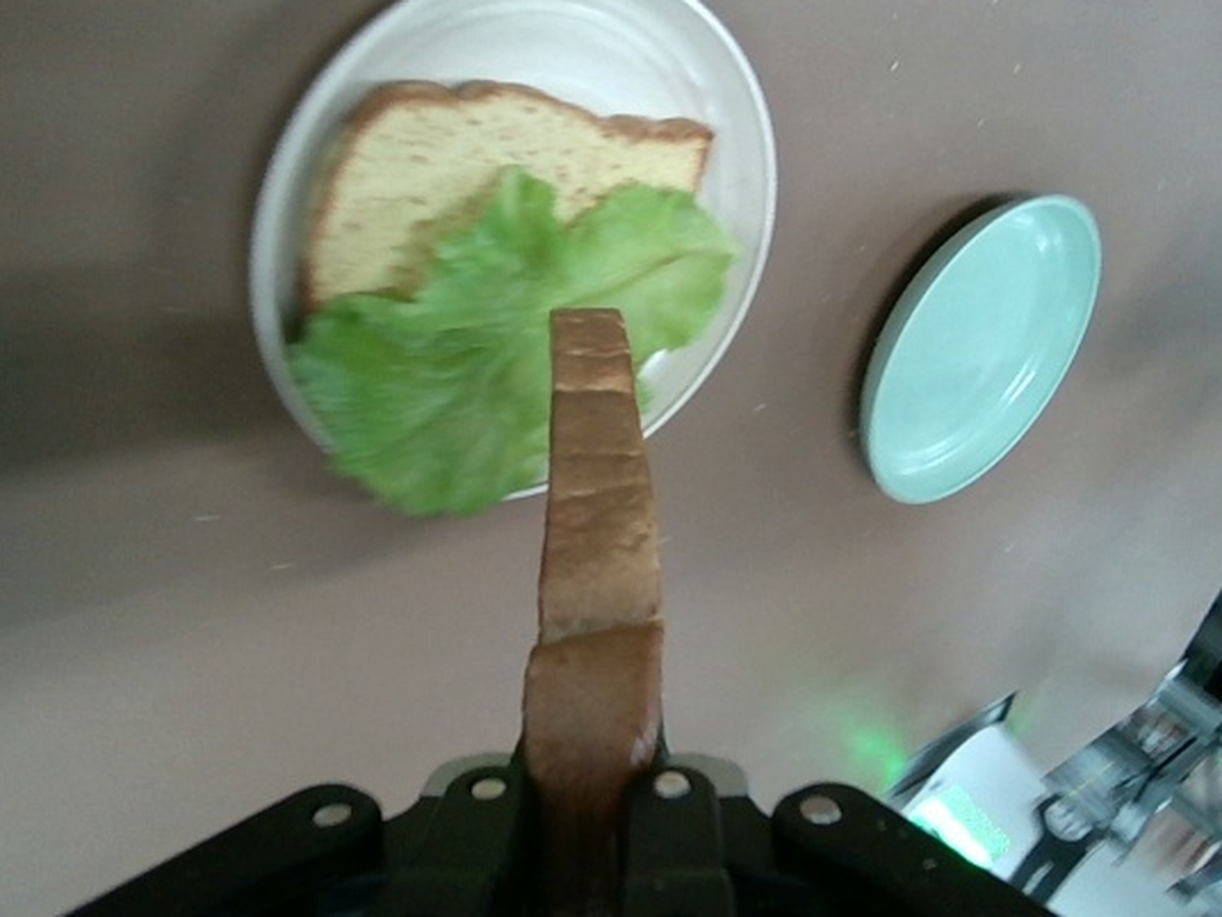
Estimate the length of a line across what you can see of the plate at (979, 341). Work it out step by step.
True span: about 19.6 cm
Edges: (882, 487), (1074, 198)
Span in pixels = sqrt((1074 - 882)^2 + (487 - 198)^2) = 347 px
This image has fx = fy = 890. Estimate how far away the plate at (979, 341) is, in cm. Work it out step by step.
Distance = focal length * true span / span in pixels = 890 * 19.6 / 347 = 50.3 cm
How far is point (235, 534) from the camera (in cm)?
31.3
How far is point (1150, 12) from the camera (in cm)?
49.5
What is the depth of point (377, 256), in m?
0.272
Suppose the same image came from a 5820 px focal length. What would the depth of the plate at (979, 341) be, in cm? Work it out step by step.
Distance = focal length * true span / span in pixels = 5820 * 19.6 / 347 = 328.7 cm
